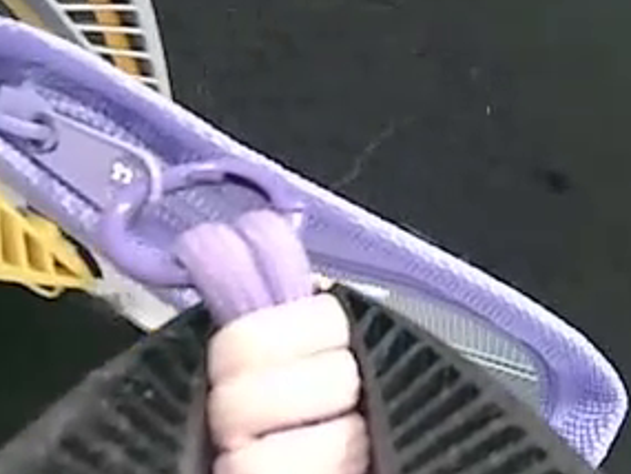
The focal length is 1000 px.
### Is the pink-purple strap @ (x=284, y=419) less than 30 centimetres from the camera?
Yes.

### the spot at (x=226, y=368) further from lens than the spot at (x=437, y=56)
No.

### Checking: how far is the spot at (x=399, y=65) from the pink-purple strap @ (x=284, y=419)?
roughly 25.6 centimetres

